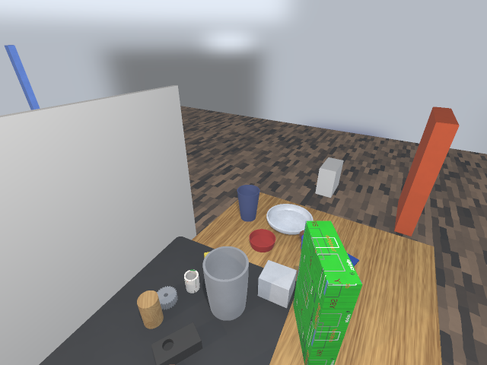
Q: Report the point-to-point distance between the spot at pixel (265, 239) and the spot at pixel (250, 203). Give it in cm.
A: approx. 11.5 cm
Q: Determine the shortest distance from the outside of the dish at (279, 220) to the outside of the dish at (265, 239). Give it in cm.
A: approx. 2.4 cm
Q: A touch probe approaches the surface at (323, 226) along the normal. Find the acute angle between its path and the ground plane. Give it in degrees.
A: approx. 90°
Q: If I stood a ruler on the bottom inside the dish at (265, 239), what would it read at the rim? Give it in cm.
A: approx. 1.7 cm
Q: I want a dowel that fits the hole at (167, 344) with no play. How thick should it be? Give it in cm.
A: approx. 2.0 cm
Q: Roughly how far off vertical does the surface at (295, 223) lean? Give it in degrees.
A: approx. 90°
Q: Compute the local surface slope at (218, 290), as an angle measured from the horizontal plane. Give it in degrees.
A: approx. 89°
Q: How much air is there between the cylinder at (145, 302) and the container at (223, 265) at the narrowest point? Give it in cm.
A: approx. 9.2 cm
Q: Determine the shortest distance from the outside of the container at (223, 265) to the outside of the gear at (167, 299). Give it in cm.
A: approx. 7.1 cm
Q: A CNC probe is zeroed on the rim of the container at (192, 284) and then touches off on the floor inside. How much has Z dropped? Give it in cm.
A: approx. 3.7 cm
